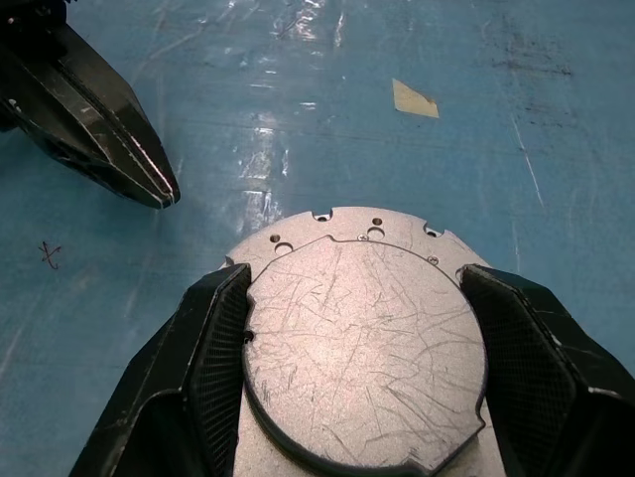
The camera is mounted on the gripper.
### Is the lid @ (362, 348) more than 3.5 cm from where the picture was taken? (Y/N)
Y

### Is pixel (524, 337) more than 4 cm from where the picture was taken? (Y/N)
Y

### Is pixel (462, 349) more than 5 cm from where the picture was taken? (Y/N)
Y

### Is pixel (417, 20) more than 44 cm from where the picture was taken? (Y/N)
N

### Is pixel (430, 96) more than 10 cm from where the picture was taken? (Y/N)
Y

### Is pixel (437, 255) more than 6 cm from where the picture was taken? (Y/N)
Y

